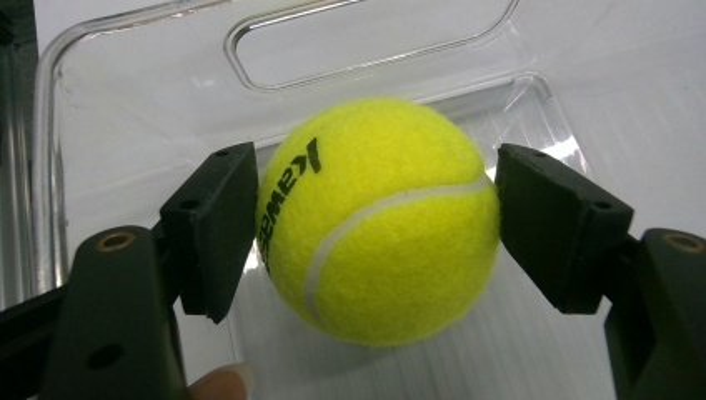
<question>Find the distance between the surface at [335, 284] and the surface at [293, 54]. (Unit: centimeters) Roughly is fine.</question>
<answer>~13 centimetres</answer>
<question>Let me know the depth of the yellow tennis ball seen at [378, 222]. (Unit: centimeters) Roughly is fine. It may not be in the frame, in which case answer null.</question>
<answer>The yellow tennis ball seen at [378, 222] sits about 7 centimetres away.</answer>
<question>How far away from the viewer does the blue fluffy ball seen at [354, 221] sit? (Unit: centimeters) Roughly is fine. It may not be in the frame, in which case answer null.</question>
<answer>null</answer>
